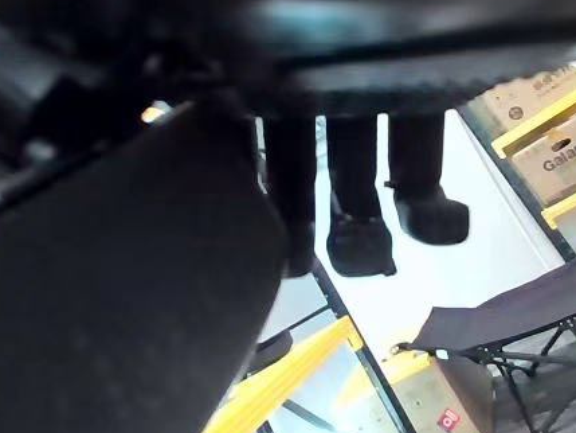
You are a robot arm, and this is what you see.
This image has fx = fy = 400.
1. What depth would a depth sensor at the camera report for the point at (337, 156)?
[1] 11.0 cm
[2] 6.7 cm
1
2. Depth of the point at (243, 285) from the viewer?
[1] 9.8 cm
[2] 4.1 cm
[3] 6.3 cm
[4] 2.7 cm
3
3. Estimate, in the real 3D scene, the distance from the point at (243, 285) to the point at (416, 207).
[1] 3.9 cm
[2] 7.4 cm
2
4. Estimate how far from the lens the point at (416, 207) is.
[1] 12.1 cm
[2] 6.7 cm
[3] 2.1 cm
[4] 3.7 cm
1
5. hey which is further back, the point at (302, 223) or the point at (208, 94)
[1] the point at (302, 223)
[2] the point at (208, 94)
1
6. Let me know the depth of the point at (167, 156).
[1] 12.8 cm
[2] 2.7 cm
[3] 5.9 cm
3
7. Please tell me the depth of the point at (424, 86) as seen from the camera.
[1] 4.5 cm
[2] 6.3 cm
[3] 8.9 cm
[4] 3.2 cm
2
